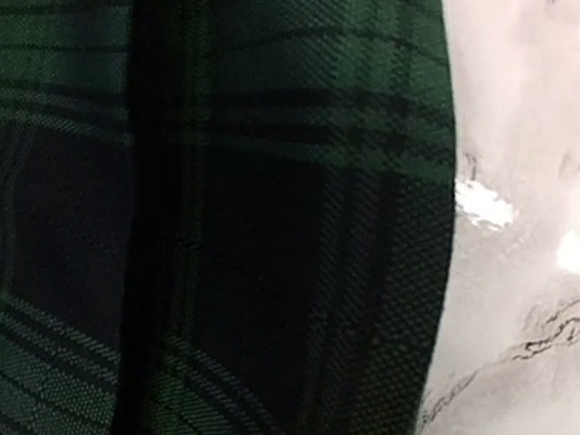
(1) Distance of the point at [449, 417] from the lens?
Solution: Somewhere near 12.2 cm.
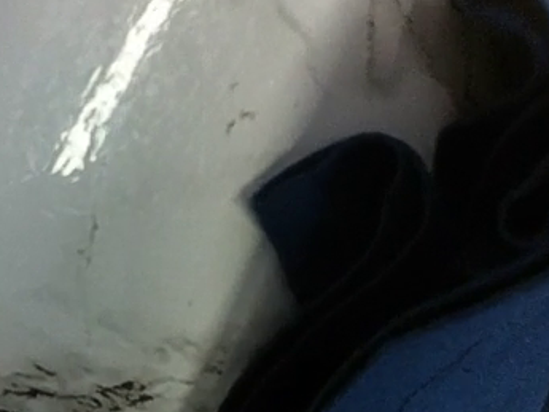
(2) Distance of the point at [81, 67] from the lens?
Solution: Somewhere near 6.7 cm.
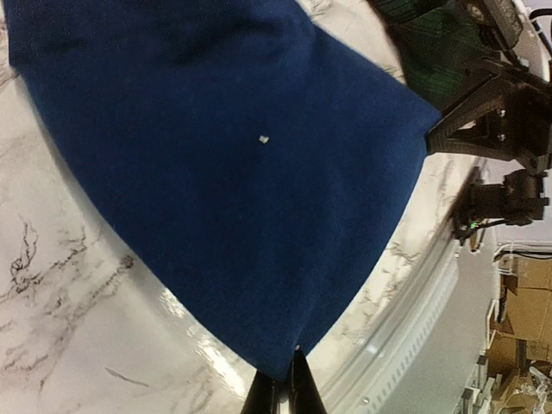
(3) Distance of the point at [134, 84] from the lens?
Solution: Somewhere near 13.1 cm.
